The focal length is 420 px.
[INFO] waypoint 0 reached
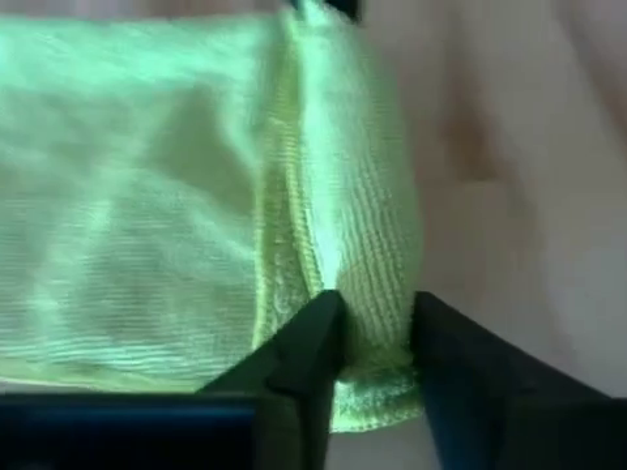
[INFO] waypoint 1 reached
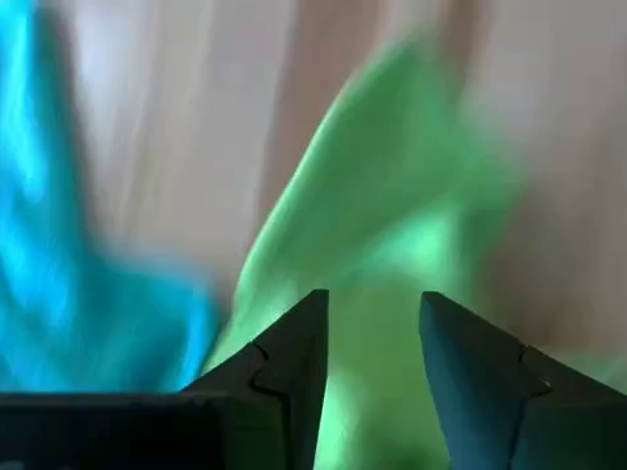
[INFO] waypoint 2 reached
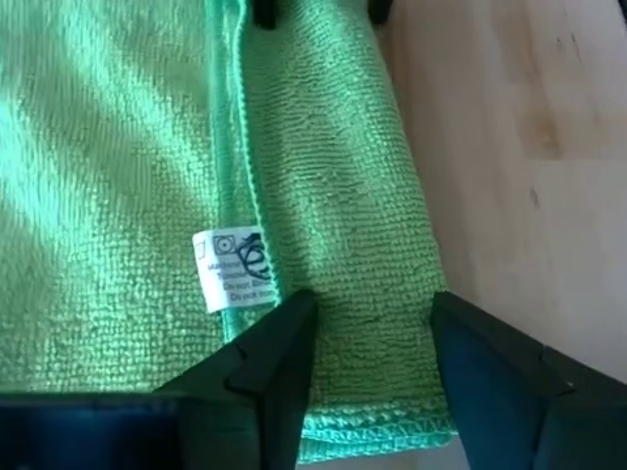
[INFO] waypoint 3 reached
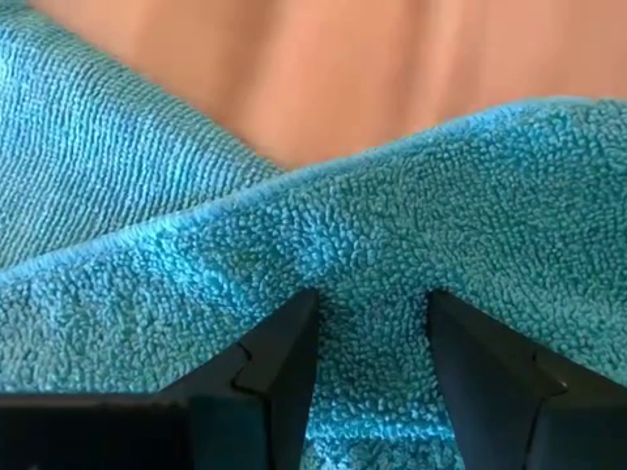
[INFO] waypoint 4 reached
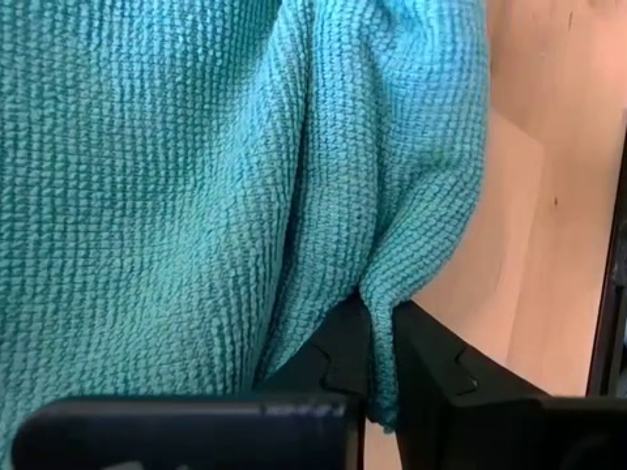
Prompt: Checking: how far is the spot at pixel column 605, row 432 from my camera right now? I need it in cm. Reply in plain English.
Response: About 3.4 centimetres from the camera.

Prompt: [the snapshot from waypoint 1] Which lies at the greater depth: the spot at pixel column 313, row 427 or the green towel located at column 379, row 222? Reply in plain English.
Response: The farther one is the green towel located at column 379, row 222.

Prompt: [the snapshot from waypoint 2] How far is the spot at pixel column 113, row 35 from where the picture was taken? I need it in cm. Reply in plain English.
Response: 14.1 centimetres or so.

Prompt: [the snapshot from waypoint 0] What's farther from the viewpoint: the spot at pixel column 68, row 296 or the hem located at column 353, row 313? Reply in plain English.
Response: The spot at pixel column 68, row 296, it's more distant.

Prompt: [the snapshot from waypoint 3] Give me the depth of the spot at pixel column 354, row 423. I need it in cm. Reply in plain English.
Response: I'd say 10.0 centimetres.

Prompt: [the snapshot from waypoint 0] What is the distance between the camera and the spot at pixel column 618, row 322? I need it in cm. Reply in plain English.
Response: Maybe 11.3 centimetres.

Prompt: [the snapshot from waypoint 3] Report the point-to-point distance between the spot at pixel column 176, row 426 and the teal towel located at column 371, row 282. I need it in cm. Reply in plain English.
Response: Approximately 7.1 centimetres.

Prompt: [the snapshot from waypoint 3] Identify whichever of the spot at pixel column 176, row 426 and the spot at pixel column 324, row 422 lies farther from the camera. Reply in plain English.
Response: The spot at pixel column 324, row 422 is further.

